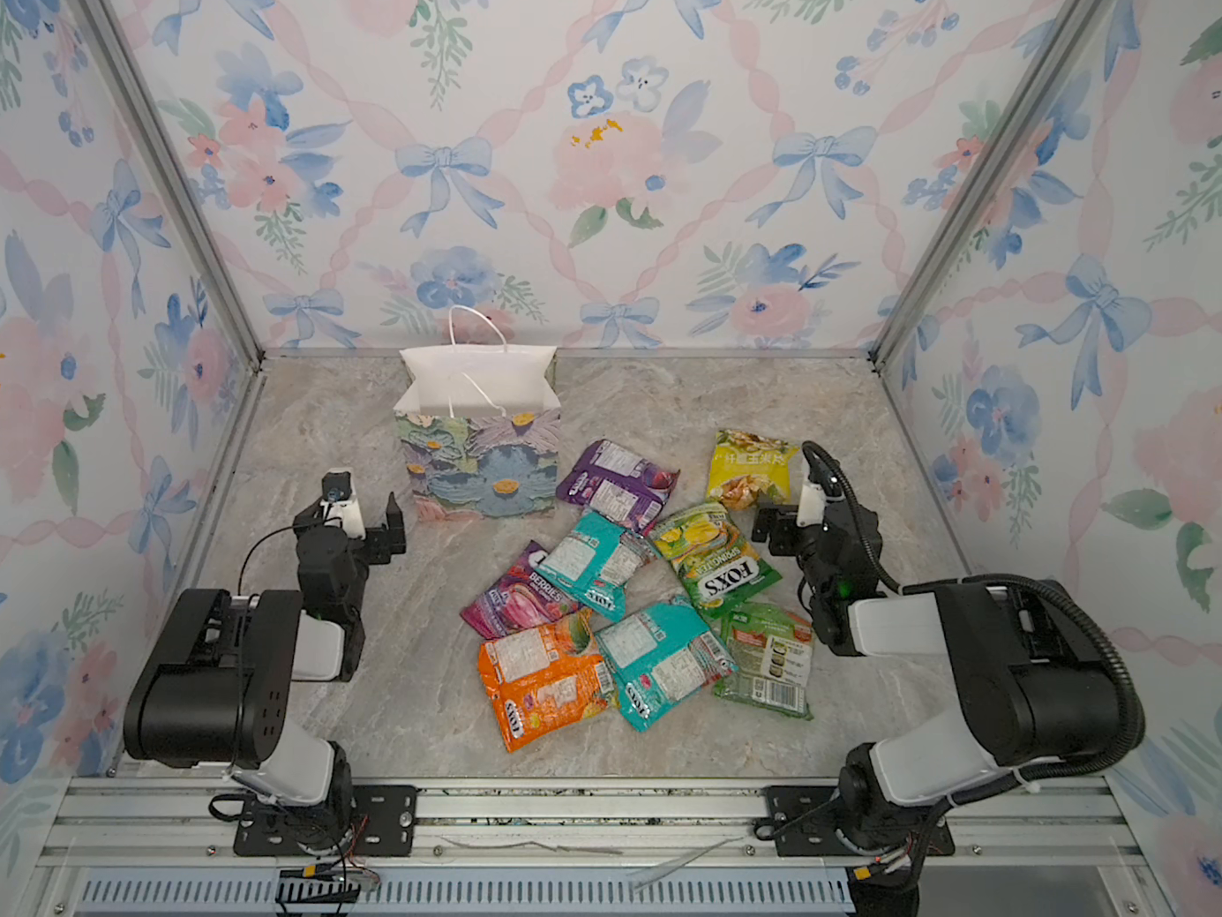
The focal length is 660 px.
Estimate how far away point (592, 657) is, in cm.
84.1
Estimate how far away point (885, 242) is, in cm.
108.5
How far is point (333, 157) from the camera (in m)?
0.978
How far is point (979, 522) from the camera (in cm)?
101.0
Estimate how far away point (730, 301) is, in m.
1.187
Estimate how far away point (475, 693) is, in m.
0.846
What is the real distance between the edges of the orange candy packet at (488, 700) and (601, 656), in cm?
15.1
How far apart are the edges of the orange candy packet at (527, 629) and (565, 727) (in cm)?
12.5
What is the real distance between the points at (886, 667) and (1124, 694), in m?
0.484
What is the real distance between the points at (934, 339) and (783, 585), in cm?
53.2
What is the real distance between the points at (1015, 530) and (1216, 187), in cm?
47.5
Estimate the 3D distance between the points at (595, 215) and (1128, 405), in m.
0.729
